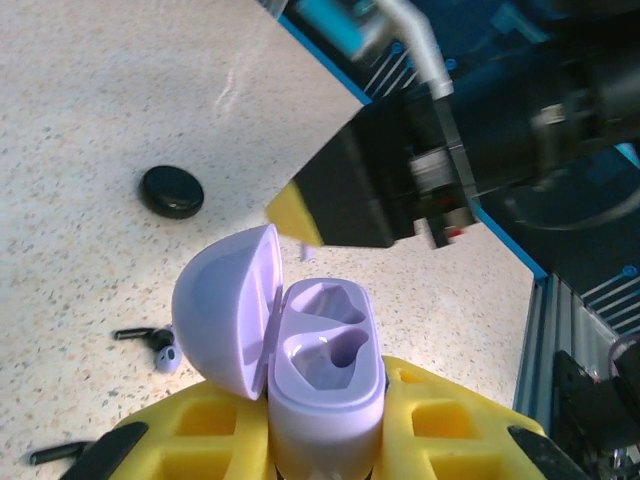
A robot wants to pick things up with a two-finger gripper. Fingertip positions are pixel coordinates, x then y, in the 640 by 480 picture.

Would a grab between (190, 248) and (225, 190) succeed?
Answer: No

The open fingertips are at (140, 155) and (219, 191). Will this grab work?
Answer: No

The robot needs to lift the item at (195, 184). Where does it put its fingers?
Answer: [[126, 179], [212, 216]]

